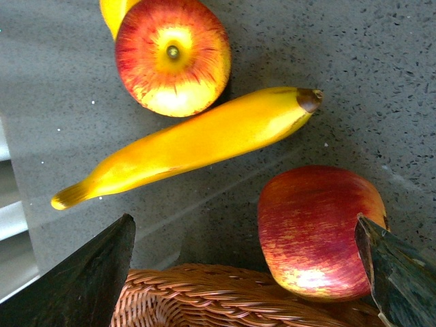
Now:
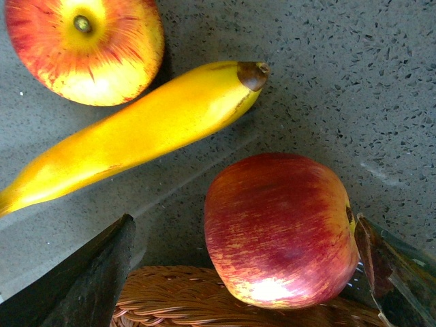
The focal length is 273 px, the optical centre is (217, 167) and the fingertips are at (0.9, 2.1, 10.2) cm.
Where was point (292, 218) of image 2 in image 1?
[338, 217]
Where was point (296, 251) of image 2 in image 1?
[340, 245]
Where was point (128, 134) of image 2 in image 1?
[191, 141]
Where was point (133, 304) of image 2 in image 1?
[185, 286]
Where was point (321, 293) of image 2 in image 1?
[359, 285]
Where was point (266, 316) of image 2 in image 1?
[306, 304]
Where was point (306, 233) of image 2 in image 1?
[350, 230]
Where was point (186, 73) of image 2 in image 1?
[250, 94]
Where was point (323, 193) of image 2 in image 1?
[365, 200]
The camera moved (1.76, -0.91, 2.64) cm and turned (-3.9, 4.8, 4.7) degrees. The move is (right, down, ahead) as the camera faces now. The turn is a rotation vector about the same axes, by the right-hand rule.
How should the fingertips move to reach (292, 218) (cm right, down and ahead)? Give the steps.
Same point in image 1: (338, 217)
Lens distortion: small
Corrected for the turn = (338, 217) rotated by (3.9, -4.8, -4.7) degrees = (313, 188)
Disparity in y = 188 - 218 = -30 px
Pixels from centre = 188 - 167 = 21 px
Depth = (focal length * move down - pixels from centre * move ahead) / disparity = (273 * (-0.91) - 21 * 2.64) / (-30) = (-248.43 - 55.44) / (-30) = -303.87 / (-30) = 10.1 cm
Right of the camera = (x - centre x) * depth / focal length = (292 - 217) * 10.1 / 273 = 2.8 cm
Down from the camera = (y - centre y) * depth / focal length = (218 - 167) * 10.1 / 273 = 1.9 cm
Offset = (right, down, depth) - fingertips = (2.8, 1.9, 10.1) - (0.9, 2.1, 10.2) = (1.9, -0.2, -0.1) cm
Between the fingers? yes
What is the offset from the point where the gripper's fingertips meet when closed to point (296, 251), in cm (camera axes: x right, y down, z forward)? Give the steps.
Same point in image 1: (340, 245)
Lens distortion: small
Corrected for the turn = (340, 245) rotated by (3.9, -4.8, -4.7) degrees = (317, 214)
Disparity in y = 214 - 251 = -37 px
Pixels from centre = 214 - 167 = 47 px
Depth = (focal length * move down - pixels from centre * move ahead) / disparity = (273 * (-0.91) - 47 * 2.64) / (-37) = (-248.43 - 124.08) / (-37) = -372.51 / (-37) = 10.1 cm
Right of the camera = (x - centre x) * depth / focal length = (296 - 217) * 10.1 / 273 = 2.9 cm
Down from the camera = (y - centre y) * depth / focal length = (251 - 167) * 10.1 / 273 = 3.1 cm
Offset = (right, down, depth) - fingertips = (2.9, 3.1, 10.1) - (0.9, 2.1, 10.2) = (2.0, 1.0, -0.1) cm
Between the fingers? maybe
